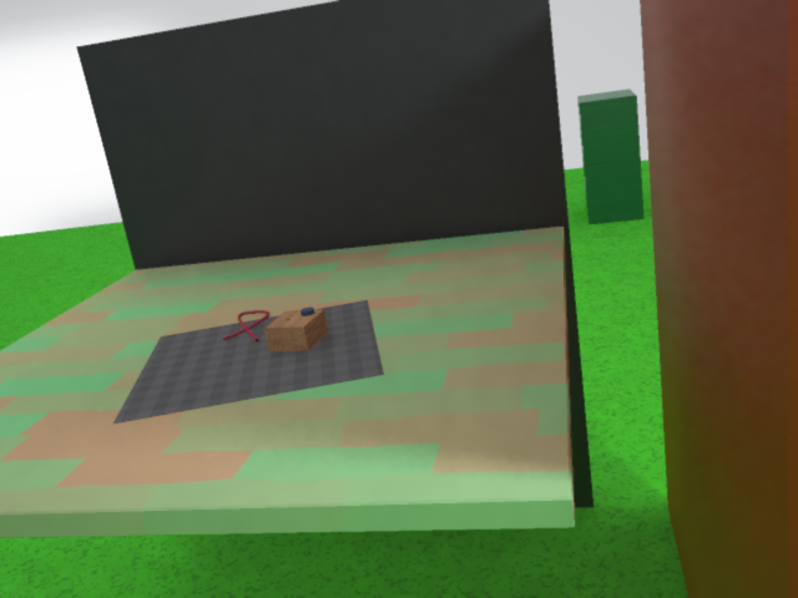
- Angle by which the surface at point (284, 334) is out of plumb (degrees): 2
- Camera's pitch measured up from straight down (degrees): 72
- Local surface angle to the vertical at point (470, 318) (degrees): 90
